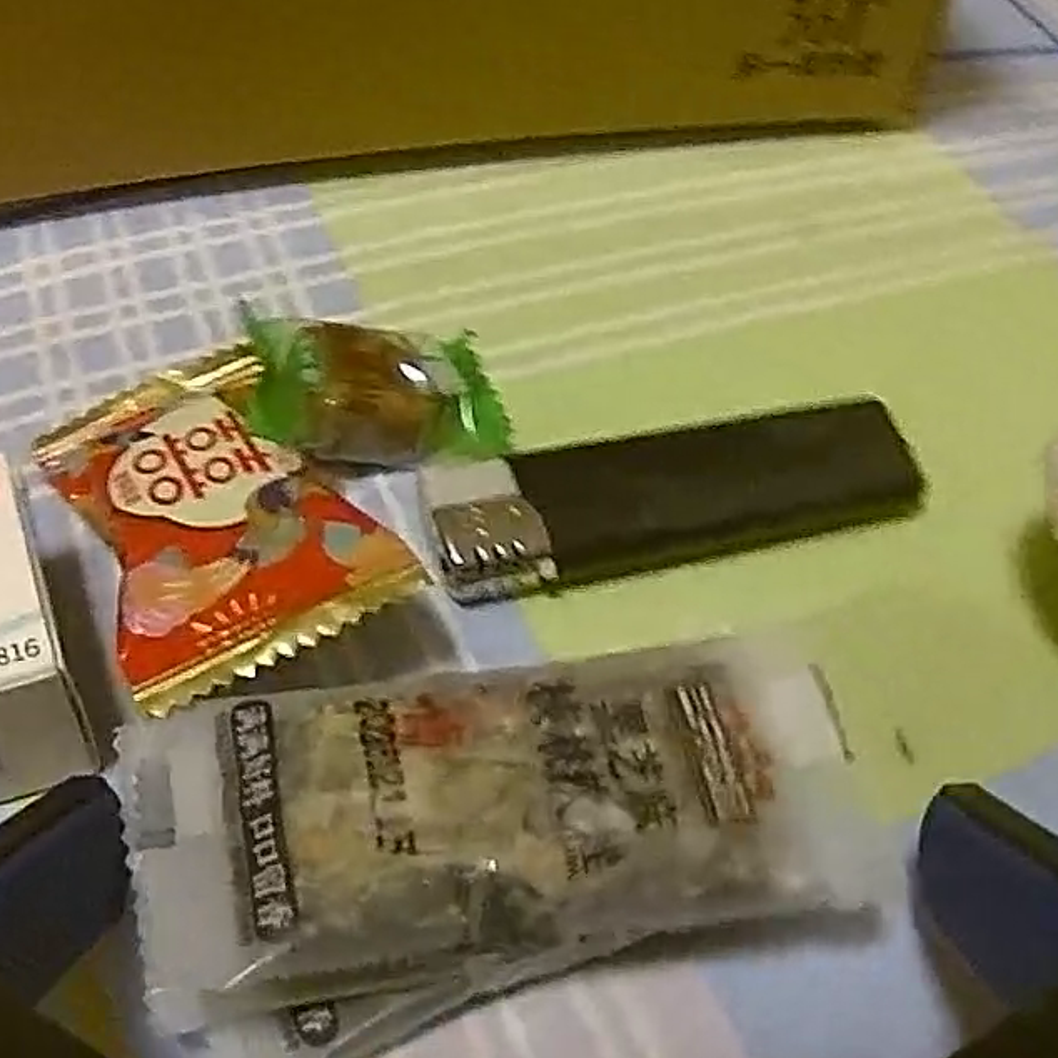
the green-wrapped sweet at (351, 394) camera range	18.8 cm
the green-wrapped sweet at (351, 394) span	4.0 cm
